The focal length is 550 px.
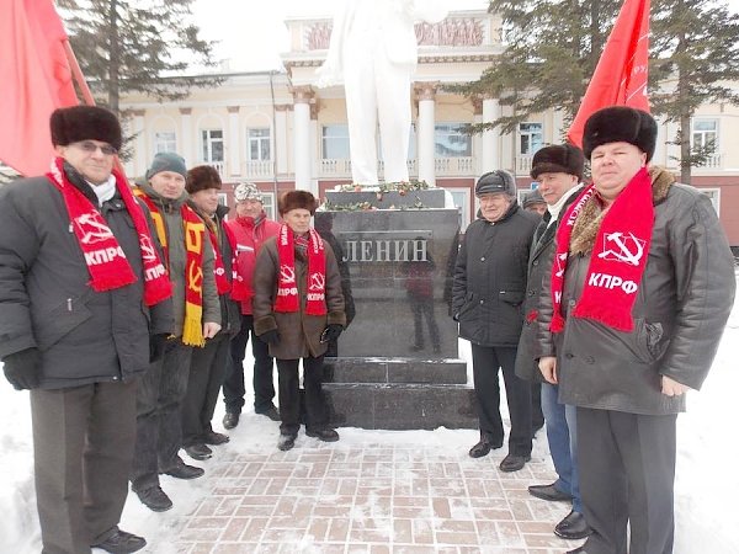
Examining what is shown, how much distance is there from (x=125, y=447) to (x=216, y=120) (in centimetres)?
2660

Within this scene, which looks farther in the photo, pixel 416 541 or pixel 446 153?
pixel 446 153

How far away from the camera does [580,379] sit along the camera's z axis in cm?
235

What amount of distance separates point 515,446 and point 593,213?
1998 mm

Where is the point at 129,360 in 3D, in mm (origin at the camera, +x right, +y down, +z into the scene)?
(-1110, 385, 2545)

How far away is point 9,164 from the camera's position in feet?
8.93

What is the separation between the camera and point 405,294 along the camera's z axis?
15.0ft

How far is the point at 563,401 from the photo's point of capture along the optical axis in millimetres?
2445

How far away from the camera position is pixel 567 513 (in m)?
3.20

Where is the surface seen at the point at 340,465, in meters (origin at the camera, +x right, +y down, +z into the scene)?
(-0.20, 1.32, 3.85)

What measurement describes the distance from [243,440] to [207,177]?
6.71ft

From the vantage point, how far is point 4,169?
909 inches

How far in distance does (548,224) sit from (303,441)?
2.47 meters

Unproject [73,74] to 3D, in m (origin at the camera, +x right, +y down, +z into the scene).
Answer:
(-1.80, -1.23, 3.35)

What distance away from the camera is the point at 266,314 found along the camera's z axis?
410 cm

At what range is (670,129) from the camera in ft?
80.0

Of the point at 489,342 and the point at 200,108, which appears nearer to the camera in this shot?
the point at 489,342

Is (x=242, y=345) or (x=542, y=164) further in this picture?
(x=242, y=345)

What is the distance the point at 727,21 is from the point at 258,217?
16.5 metres

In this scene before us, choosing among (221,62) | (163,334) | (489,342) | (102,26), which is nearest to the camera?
(163,334)

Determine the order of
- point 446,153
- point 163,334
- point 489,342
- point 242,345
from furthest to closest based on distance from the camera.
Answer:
point 446,153 > point 242,345 > point 489,342 > point 163,334

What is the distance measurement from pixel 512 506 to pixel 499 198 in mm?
1989

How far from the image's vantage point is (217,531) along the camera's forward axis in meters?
3.03
